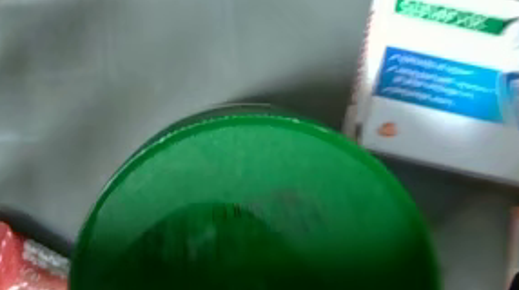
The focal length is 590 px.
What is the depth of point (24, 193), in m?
0.19
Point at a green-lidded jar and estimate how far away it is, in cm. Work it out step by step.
Location: (254, 267)
Opposite edges: (73, 262), (434, 262)
Span in pixels = 434 - 73 = 361 px
Actual span ≈ 6.2 cm
Depth = focal length * actual span / span in pixels = 590 * 6.2 / 361 = 10.1 cm
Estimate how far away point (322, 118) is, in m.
0.18
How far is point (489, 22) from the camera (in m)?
0.16
